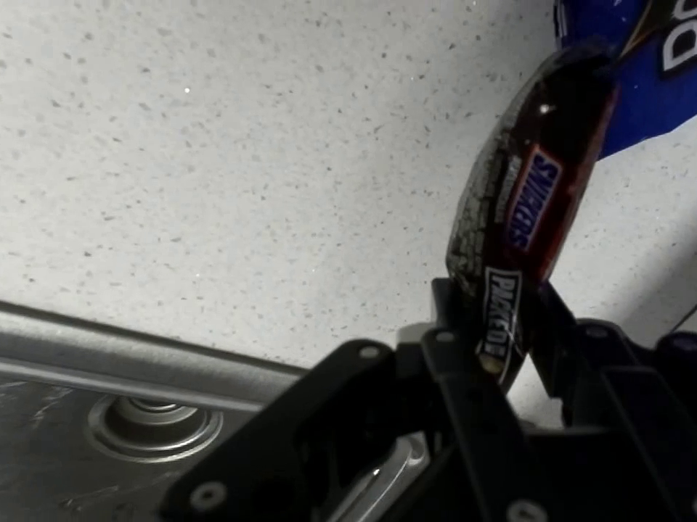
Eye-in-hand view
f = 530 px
The distance from the camera to the surface at (237, 377) is 299 millimetres.
A string stretched from the surface at (237, 377) to the surface at (141, 464) would measure 235 millimetres.
The surface at (141, 436) lies at a distance from the surface at (613, 271) of about 386 millimetres.
The distance of the surface at (409, 367) from the surface at (556, 164) is about 58 millimetres.
